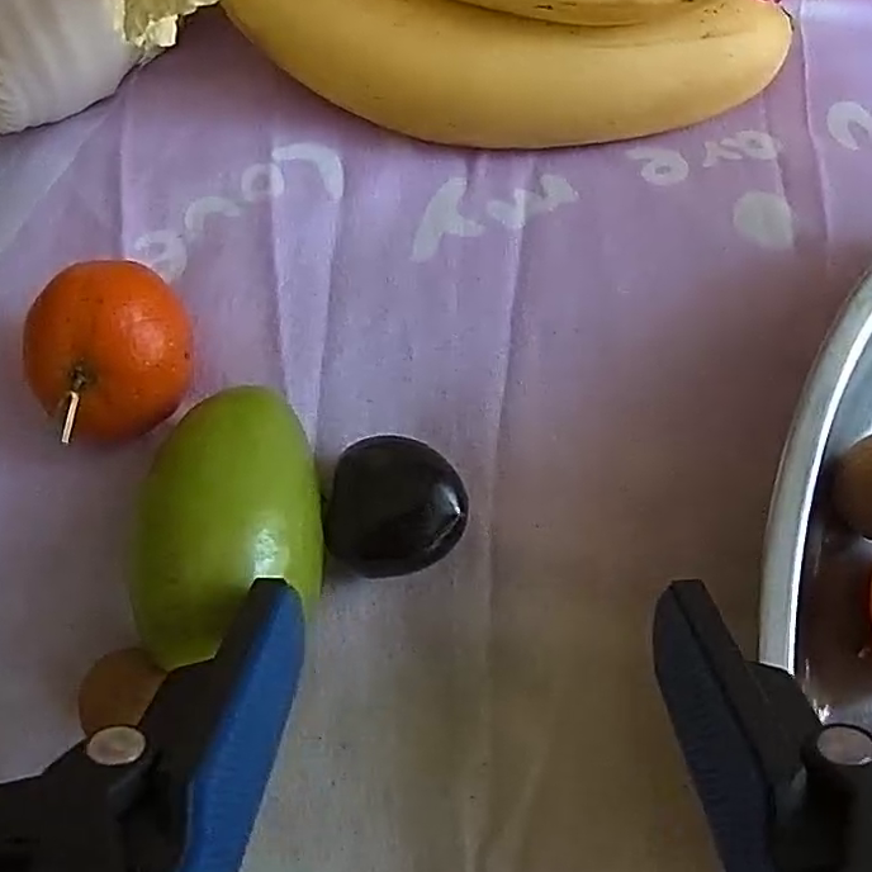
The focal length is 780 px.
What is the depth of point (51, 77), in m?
0.153
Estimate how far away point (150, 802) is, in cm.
7.2
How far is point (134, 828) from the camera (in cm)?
6.7
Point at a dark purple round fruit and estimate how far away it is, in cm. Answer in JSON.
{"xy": [396, 513], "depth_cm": 14.4}
